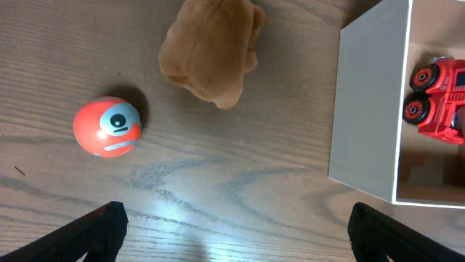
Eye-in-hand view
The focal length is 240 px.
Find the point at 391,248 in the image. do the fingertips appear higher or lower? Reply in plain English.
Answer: The fingertips are higher in the image.
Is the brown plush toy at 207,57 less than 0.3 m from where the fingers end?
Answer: yes
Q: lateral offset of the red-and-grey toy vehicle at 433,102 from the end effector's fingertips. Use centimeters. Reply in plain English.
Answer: To line the gripper up with the red-and-grey toy vehicle at 433,102, it needs to move 22.9 cm to the right.
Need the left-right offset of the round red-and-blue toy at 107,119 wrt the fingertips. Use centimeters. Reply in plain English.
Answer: For the fingers to line up with the round red-and-blue toy at 107,119, the hand should shift 11.2 cm to the left.
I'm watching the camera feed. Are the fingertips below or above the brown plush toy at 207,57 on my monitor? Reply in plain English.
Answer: The fingertips appear below the brown plush toy at 207,57 in the photo.
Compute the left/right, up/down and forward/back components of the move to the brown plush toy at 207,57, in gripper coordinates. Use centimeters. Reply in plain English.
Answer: The hand-frame displacement from the fingertips to the brown plush toy at 207,57 is 2.3 cm to the left, 4.0 cm up and 13.7 cm forward.
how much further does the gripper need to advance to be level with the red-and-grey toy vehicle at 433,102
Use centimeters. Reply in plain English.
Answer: Counting only the direction the gripper points, the red-and-grey toy vehicle at 433,102 is ahead of the jaw tips by 18.6 cm.
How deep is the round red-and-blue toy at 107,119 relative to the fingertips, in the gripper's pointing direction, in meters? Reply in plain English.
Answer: To be level with the round red-and-blue toy at 107,119, the gripper must still advance 0.119 m.
